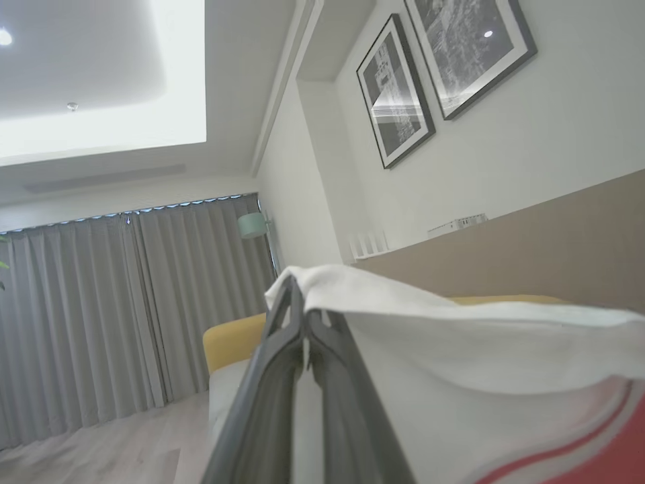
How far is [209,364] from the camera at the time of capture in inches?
105.83

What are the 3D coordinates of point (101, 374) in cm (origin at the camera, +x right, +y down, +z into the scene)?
(-222.7, 133.3, 308.7)

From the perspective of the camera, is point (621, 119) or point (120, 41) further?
point (120, 41)

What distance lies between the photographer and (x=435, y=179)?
1585 mm

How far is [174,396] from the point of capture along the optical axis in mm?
3258

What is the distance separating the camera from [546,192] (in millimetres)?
1113

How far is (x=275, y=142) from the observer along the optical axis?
2.945 m

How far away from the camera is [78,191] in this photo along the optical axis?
3.379 m

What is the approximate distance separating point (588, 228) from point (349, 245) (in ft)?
4.539

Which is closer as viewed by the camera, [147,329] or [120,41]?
[120,41]

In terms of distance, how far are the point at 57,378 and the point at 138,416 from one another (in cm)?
91.5

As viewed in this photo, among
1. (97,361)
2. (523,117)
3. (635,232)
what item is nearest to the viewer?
(635,232)

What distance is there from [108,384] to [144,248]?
1.441m

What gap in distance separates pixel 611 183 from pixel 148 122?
3.007m

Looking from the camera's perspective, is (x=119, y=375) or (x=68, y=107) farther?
(x=119, y=375)

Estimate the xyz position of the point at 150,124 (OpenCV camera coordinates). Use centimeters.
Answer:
(-146.9, -100.3, 273.9)

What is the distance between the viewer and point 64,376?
9.771 ft

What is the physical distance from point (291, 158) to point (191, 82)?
2.987 feet

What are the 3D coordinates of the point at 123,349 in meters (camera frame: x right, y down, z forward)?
(-2.054, 1.112, 3.195)

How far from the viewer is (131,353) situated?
3.209 m

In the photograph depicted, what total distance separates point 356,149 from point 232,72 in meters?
1.069

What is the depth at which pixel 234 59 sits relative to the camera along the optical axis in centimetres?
224.8

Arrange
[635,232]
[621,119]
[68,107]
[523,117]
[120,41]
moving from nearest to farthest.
[635,232] < [621,119] < [523,117] < [120,41] < [68,107]
